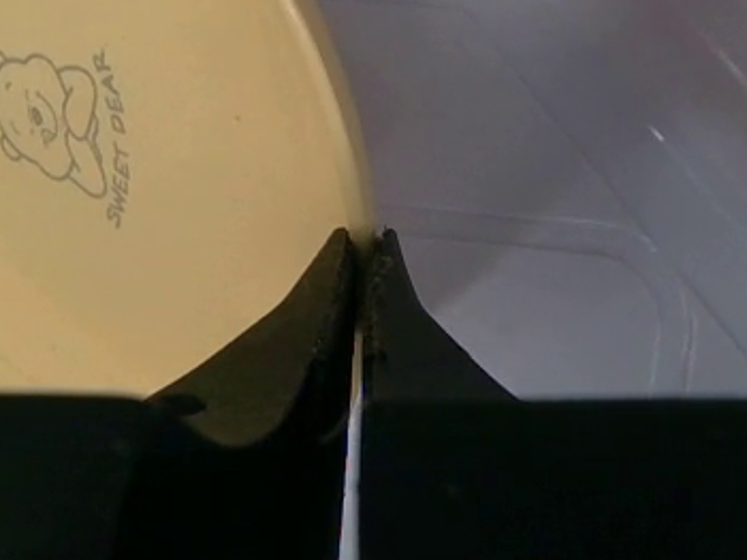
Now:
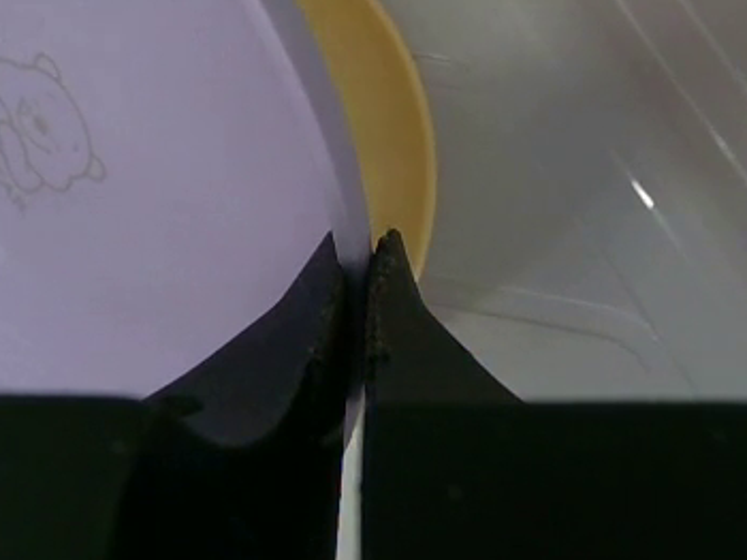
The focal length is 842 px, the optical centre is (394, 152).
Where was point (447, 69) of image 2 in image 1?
out of view
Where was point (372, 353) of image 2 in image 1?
on the gripper
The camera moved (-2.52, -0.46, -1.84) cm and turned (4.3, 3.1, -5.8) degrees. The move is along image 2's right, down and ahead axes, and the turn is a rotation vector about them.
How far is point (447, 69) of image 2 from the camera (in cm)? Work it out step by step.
In image 1: out of view, so can't triangulate
Depth by eye ≈ 30.2 cm
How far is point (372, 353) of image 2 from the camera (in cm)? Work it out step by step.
In image 1: it moves with the camera, so can't triangulate
Depth by eye ≈ 9.2 cm
